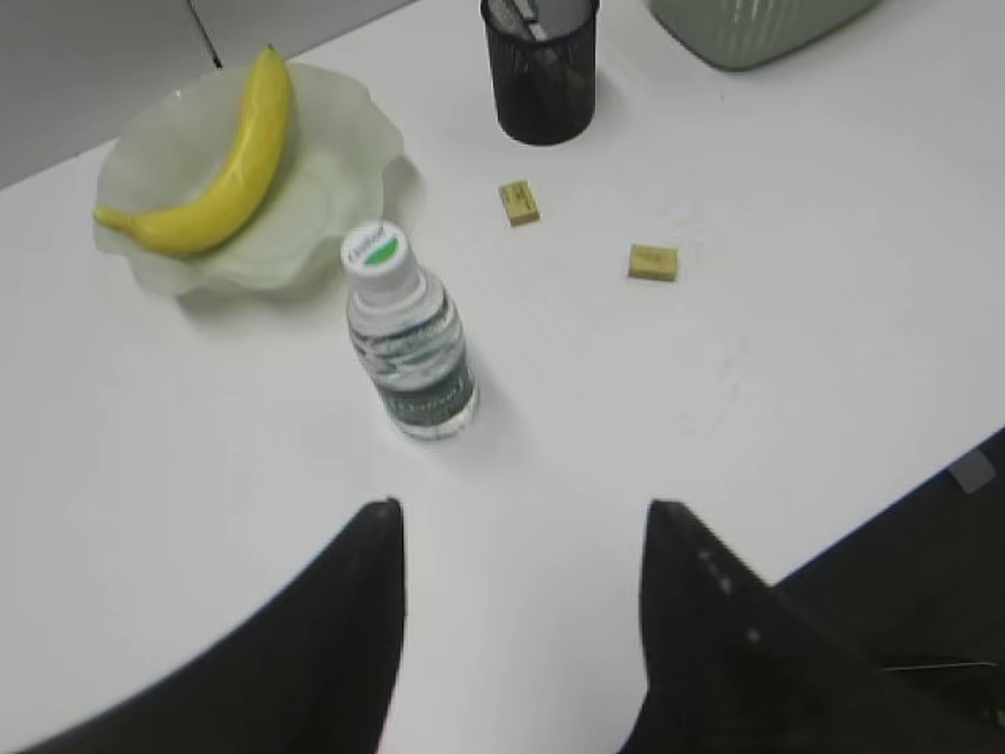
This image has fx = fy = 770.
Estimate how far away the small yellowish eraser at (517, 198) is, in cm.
59.1
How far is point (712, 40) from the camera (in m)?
0.599
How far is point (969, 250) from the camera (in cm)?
51.7
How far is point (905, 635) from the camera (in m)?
1.060
